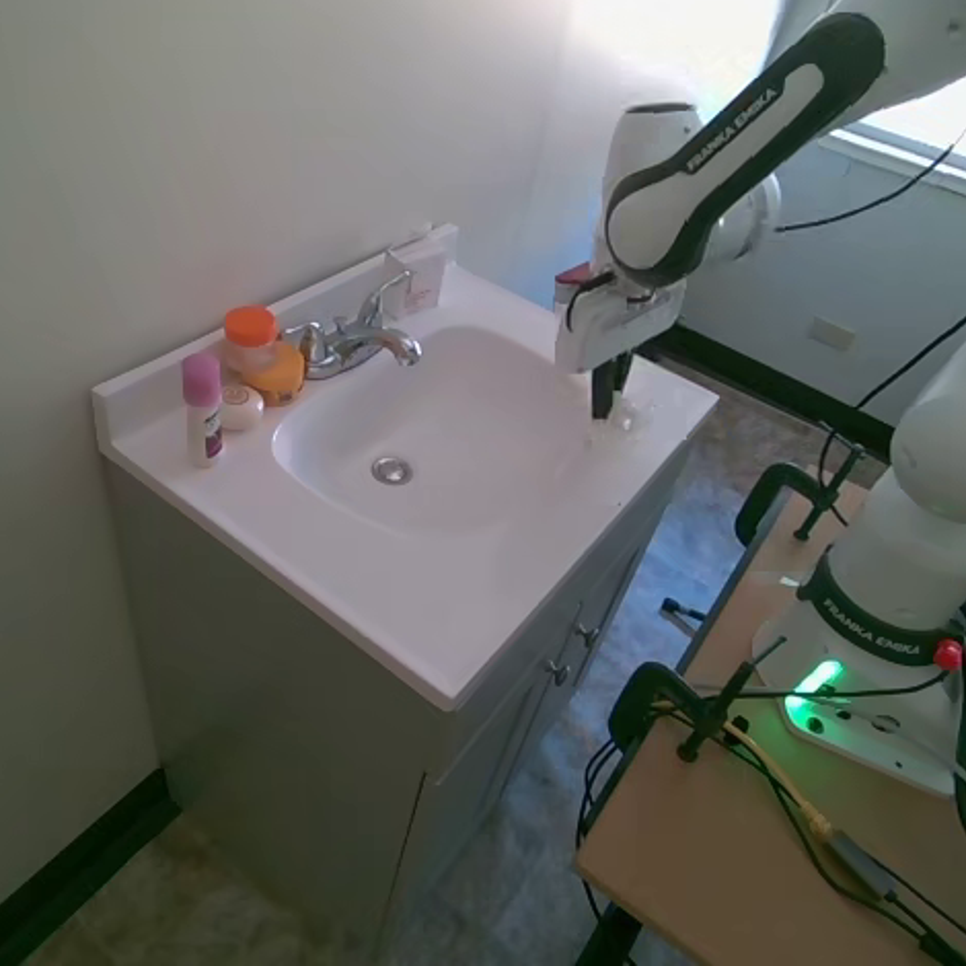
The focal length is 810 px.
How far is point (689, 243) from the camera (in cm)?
67.8
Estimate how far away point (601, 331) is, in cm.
85.3
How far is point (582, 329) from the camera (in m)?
0.830
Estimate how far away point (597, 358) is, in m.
0.866
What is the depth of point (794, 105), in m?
0.591
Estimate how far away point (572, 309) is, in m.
0.821
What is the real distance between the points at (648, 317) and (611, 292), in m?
0.081
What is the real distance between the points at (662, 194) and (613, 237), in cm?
5.9
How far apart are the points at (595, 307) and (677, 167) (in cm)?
18.4
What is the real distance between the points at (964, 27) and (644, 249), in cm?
25.4
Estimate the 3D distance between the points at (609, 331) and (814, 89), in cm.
31.8
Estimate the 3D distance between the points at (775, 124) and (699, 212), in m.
0.083
